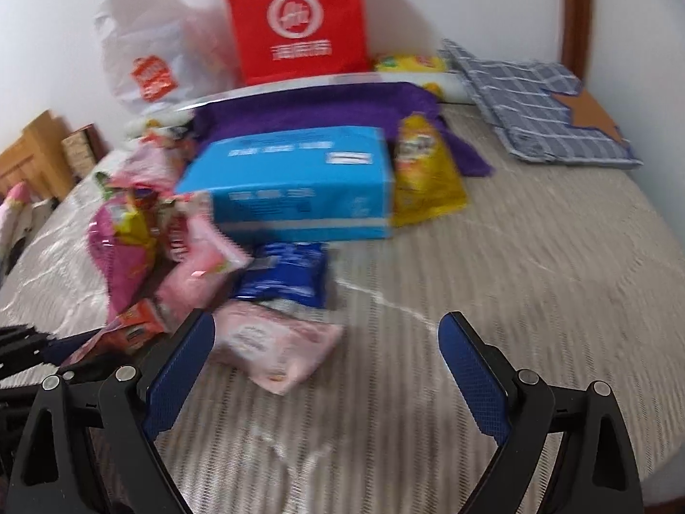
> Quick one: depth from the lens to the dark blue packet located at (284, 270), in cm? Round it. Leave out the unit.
18
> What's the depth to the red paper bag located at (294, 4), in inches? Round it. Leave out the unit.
15
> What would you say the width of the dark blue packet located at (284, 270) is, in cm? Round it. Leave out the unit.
5
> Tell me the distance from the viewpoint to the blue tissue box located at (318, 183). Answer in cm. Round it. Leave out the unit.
18
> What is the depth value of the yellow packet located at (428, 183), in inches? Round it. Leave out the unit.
8
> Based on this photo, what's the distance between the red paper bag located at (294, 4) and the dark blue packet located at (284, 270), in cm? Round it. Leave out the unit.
43
